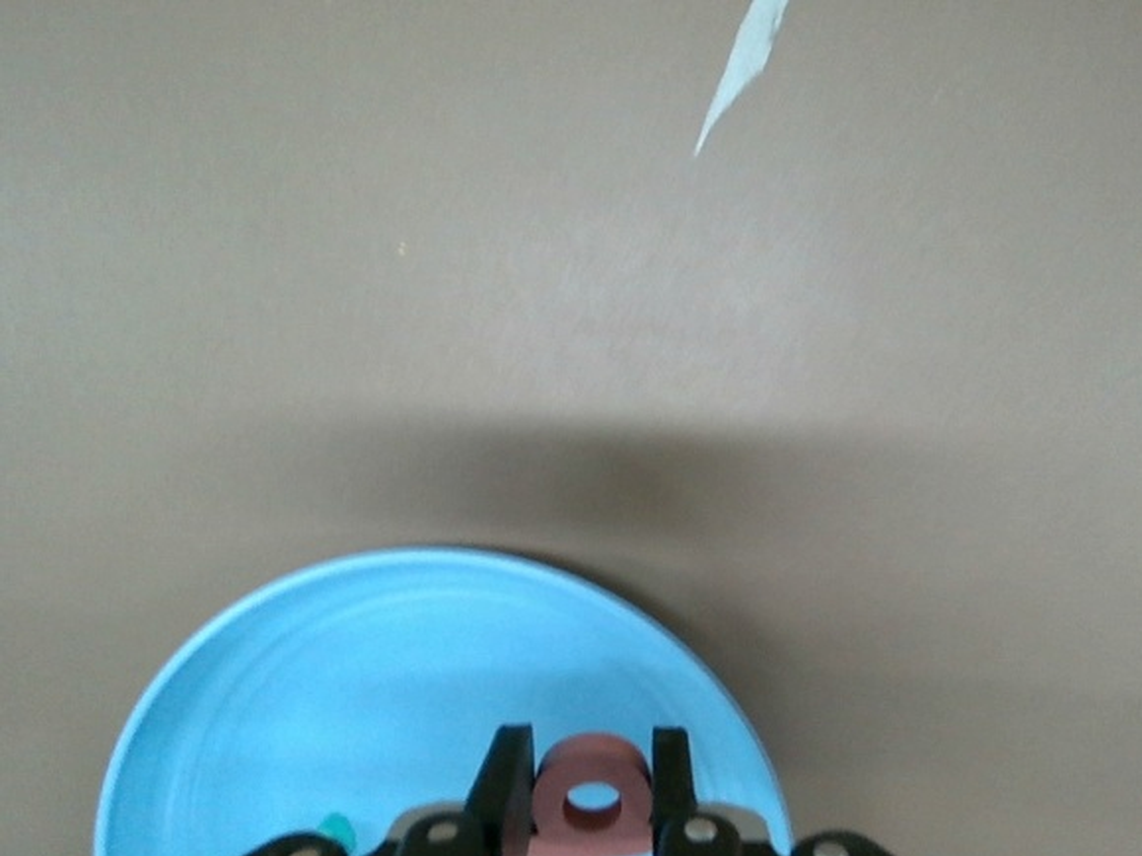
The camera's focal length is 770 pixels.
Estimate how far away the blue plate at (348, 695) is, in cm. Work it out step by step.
Real size ≈ 16.7 cm
Edge pixels: (113, 756), (718, 685)
Apparent size = √((718 - 113)² + (756 - 685)²) = 609 px
Distance = focal length × real size / apparent size = 770 × 16.7 / 609 = 21.1 cm
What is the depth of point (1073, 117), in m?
0.205
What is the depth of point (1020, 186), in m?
0.208
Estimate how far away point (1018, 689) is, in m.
0.228
